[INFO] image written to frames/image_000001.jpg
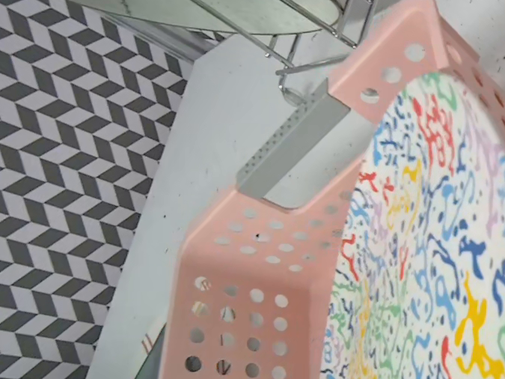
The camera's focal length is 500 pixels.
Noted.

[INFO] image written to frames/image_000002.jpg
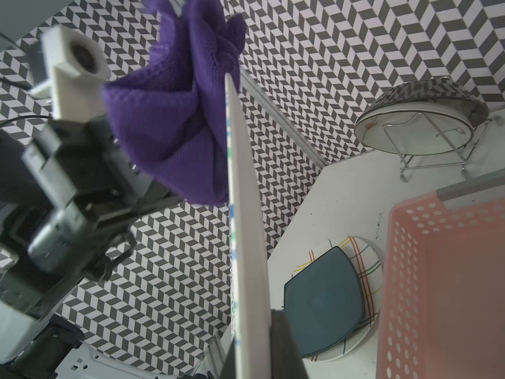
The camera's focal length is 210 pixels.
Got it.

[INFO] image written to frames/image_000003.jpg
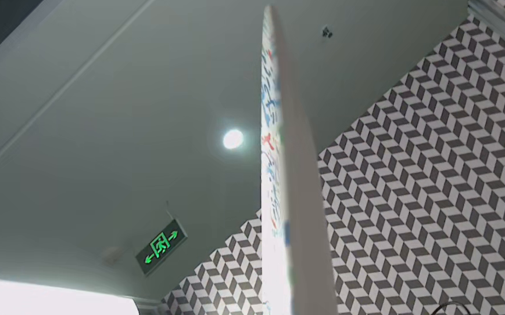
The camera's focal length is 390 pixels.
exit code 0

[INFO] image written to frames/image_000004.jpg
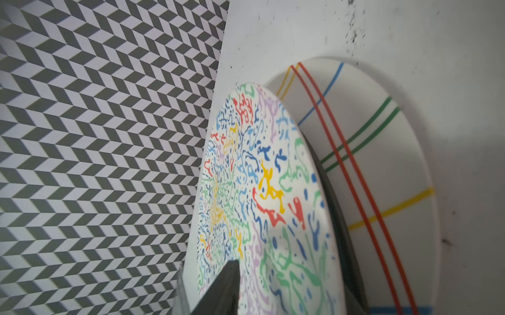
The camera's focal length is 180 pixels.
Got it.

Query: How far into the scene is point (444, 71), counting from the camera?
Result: 8.2 centimeters
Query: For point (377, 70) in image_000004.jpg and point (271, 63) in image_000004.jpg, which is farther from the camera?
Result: Point (271, 63) in image_000004.jpg
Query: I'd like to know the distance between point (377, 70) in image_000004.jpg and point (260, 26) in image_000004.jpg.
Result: 22.2 centimeters
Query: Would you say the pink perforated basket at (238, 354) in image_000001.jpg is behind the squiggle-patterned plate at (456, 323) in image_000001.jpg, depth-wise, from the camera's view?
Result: Yep
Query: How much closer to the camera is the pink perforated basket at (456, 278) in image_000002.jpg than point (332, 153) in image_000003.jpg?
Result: 59.5 centimeters
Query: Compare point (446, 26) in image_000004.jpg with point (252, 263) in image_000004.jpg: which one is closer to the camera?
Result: Point (446, 26) in image_000004.jpg
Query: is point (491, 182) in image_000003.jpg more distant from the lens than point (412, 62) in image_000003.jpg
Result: Nope
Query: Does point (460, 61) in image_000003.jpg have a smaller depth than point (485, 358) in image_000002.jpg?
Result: Nope
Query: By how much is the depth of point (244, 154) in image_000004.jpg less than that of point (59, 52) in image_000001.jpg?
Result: 66.4 centimeters
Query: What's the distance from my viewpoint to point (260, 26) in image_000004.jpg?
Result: 26.4 centimeters
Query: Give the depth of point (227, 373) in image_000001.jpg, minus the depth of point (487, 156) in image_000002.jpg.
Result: -6.6 centimeters
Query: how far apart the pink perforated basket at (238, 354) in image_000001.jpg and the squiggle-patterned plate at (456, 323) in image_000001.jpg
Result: 20.1 centimeters
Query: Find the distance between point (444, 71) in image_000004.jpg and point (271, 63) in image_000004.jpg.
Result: 16.9 centimeters
